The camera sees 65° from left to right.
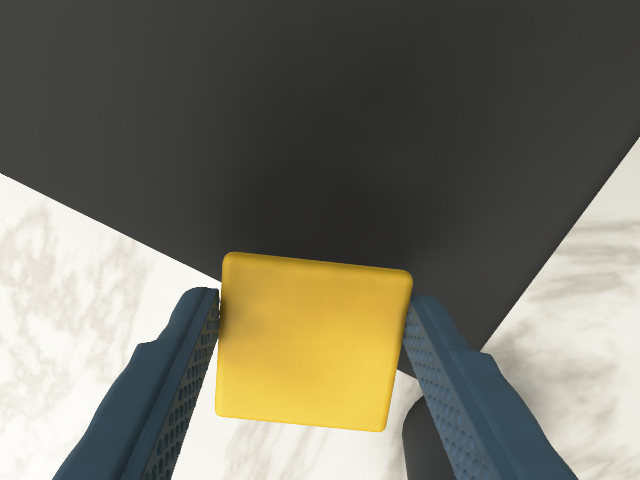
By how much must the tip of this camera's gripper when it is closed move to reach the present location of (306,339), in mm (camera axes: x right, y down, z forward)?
(-2, 7, -4)

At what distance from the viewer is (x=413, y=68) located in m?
0.178

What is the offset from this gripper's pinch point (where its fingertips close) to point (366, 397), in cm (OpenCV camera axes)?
(1.8, 2.8, 0.3)

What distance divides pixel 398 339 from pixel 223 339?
56 millimetres

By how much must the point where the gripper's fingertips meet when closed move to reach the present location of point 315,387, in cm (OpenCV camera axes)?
(0.1, 2.5, 0.2)

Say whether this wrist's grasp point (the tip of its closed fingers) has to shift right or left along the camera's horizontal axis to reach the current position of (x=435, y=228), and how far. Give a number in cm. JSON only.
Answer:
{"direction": "right", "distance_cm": 4.7}

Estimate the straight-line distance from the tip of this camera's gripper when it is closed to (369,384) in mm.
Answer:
30

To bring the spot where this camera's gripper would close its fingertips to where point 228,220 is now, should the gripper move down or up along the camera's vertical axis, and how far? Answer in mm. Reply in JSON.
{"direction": "up", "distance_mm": 32}

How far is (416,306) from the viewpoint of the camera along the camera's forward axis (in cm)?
15.6

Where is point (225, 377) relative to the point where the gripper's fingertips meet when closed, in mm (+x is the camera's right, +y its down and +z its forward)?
(-29, 21, 1)

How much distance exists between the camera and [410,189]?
192 millimetres

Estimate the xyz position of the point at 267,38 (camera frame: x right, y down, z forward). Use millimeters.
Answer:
(-18, -70, 177)

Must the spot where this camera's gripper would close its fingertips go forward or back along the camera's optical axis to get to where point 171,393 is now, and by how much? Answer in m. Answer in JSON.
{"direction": "back", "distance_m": 0.060}

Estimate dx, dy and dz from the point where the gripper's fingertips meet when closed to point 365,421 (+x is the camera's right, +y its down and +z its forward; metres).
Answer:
(0.018, 0.037, 0.006)

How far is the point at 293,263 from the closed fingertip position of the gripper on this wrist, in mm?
21

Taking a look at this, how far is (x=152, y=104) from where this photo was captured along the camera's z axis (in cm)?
18.6

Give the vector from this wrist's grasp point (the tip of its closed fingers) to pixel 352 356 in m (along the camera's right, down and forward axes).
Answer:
(0.013, 0.013, -0.002)

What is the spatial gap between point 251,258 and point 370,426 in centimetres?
7.2

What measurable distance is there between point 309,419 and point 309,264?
56 mm

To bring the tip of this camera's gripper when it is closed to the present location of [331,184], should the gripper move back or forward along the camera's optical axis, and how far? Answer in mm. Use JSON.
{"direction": "forward", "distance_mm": 26}
